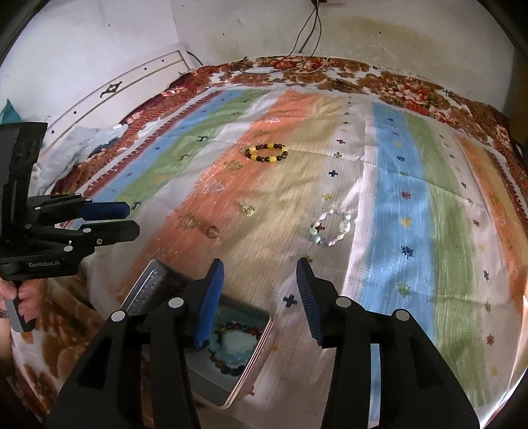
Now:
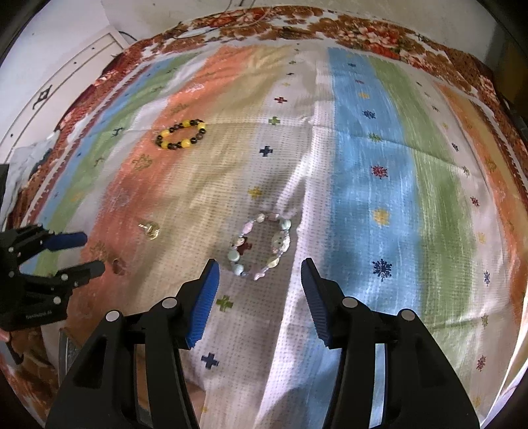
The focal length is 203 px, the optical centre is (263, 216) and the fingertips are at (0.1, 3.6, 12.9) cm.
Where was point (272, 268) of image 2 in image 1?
[339, 240]
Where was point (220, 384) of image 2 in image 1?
[297, 319]
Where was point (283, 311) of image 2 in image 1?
[347, 264]
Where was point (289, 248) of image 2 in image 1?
[350, 230]
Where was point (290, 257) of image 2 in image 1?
[351, 234]
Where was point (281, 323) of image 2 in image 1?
[346, 272]
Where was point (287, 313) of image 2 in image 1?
[349, 267]
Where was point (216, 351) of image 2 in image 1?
[296, 293]
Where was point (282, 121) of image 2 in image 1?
[343, 156]
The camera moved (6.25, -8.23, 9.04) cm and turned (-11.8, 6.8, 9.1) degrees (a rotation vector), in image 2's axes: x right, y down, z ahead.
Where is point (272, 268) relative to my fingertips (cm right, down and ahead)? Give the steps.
Same point in image 1: (339, 240)
Lens distortion: small
Corrected for the turn = (339, 240) rotated by (11.8, -6.8, -9.1) degrees = (312, 188)
Disparity in y = 188 - 268 = -80 px
Pixels from centre = 188 - 216 = -28 px
Depth = (focal length × move down - pixels from centre × move ahead) / disparity = (203 × (-8.23) - (-28) × 9.04) / (-80) = (-1670.69 - (-253.12)) / (-80) = -1417.57 / (-80) = 17.7 cm
Right of the camera = (x - centre x) × depth / focal length = (272 - 263) × 17.7 / 203 = 0.8 cm
Down from the camera = (y - centre y) × depth / focal length = (268 - 216) × 17.7 / 203 = 4.5 cm
From the fingertips = (right, down, depth) - fingertips = (0.8, 4.5, 17.7) - (0.1, 3.6, 12.9) = (0.7, 0.9, 4.8) cm
Is that point where the fingertips would close? no
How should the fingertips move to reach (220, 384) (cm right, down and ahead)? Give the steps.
Same point in image 1: (297, 319)
Lens distortion: too large to triangulate
Estimated depth ≈ 12.9 cm
Right of the camera ≈ -3.7 cm
Down from the camera ≈ 14.7 cm
From the fingertips = (right, down, depth) - fingertips = (-3.7, 14.7, 12.9) - (0.1, 3.6, 12.9) = (-3.8, 11.1, 0.0) cm
Is that point where the fingertips would close? no
